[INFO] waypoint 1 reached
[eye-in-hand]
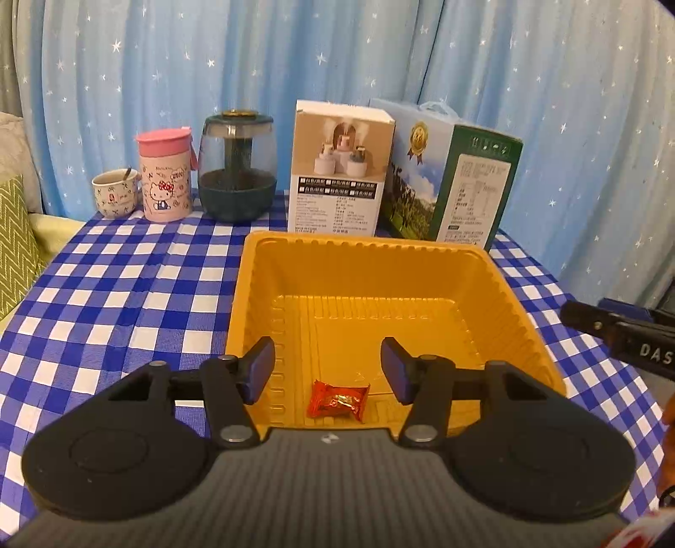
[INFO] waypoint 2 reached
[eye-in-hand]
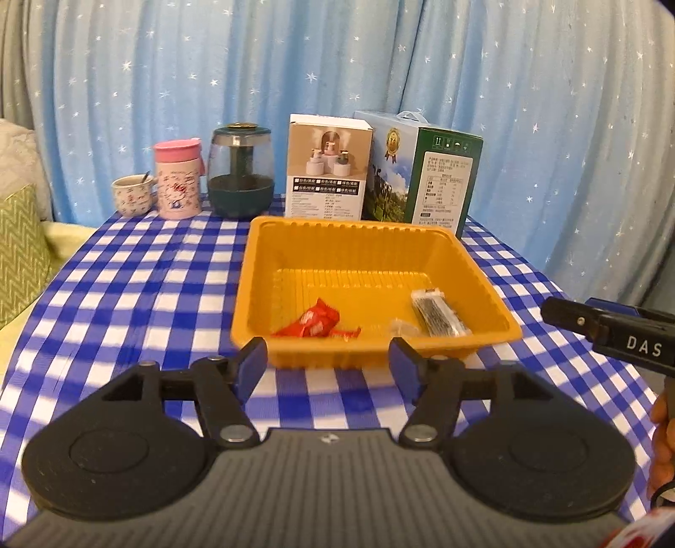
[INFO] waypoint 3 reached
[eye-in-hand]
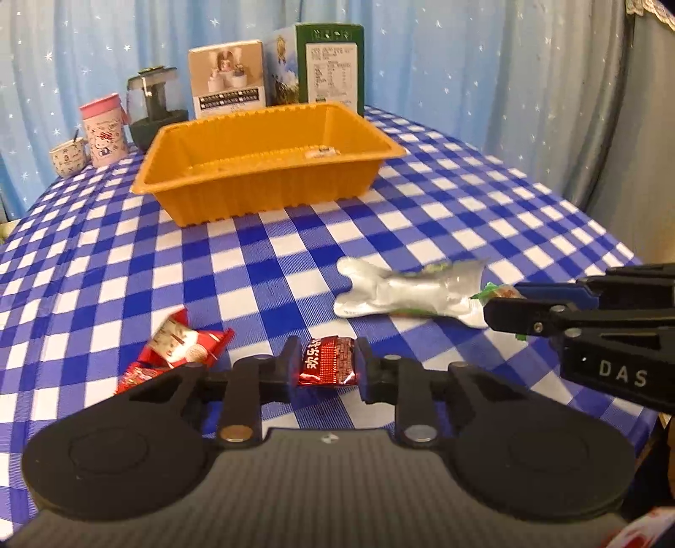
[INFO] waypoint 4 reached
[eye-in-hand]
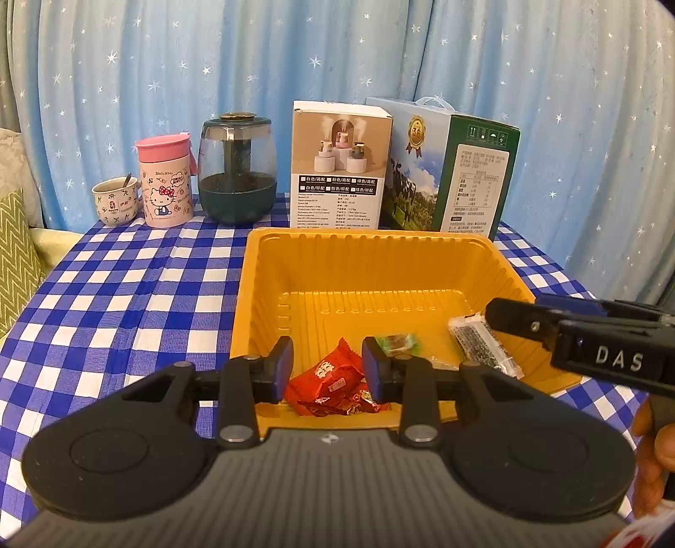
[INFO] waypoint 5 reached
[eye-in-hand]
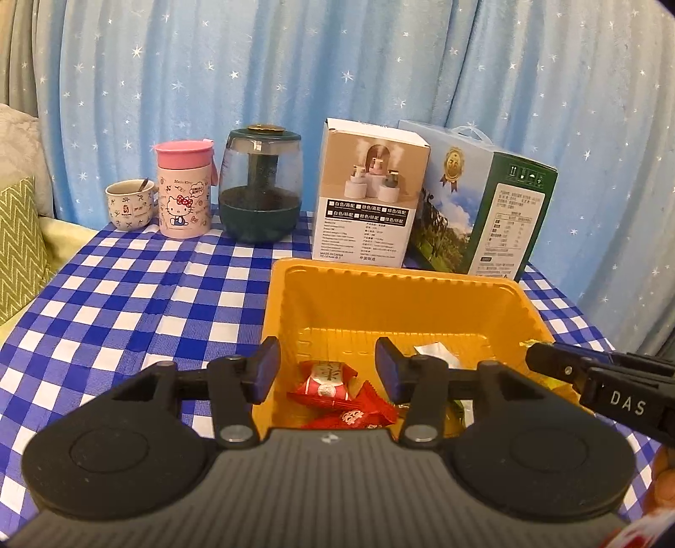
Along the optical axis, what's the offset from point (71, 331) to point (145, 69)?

338 millimetres

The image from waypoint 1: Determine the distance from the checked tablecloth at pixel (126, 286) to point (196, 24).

615 millimetres

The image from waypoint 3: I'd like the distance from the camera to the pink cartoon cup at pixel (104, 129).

457 millimetres

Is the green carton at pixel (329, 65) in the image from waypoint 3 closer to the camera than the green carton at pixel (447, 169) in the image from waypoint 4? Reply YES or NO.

NO

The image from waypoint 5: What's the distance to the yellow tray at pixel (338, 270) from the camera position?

294 millimetres

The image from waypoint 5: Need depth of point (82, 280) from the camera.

315 millimetres

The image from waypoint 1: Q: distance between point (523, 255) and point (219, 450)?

591 millimetres

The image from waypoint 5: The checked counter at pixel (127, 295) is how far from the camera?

313 millimetres

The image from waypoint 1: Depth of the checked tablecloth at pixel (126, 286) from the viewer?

319 millimetres

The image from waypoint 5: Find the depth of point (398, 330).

324 millimetres

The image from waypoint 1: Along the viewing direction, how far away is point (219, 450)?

55 millimetres

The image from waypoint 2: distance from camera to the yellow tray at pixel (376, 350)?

240 millimetres

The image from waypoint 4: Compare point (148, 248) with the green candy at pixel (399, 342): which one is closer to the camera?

the green candy at pixel (399, 342)

